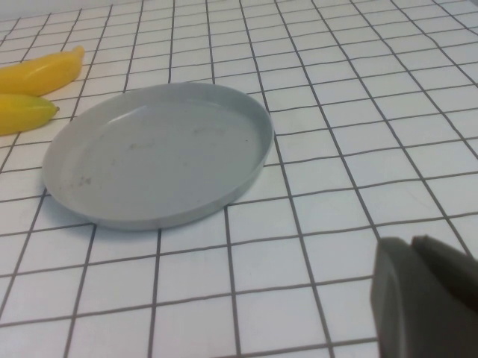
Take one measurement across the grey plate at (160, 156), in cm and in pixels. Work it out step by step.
Physical size: about 18.7 cm
Edges: (44, 179), (273, 134)
Apparent size = sqrt((273 - 44)^2 + (179 - 134)^2) = 233 px
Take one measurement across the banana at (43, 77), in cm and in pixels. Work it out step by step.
Physical size: about 3.7 cm
Edges: (38, 58), (48, 92)
Apparent size = sqrt((48 - 38)^2 + (92 - 58)^2) = 35 px
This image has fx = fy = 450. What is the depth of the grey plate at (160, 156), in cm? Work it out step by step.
Distance from the camera = focal length * physical size / apparent size = 450 * 18.7 / 233 = 36.1 cm
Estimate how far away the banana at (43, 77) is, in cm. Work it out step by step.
Distance from the camera = focal length * physical size / apparent size = 450 * 3.7 / 35 = 47.6 cm
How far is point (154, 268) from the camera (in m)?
0.300
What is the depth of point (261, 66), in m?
0.505
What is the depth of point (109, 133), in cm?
42.5
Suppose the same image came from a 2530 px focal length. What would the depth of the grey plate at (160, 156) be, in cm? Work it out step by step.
Distance from the camera = focal length * physical size / apparent size = 2530 * 18.7 / 233 = 203.1 cm
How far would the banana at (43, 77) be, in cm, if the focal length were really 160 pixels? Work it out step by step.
Distance from the camera = focal length * physical size / apparent size = 160 * 3.7 / 35 = 16.9 cm
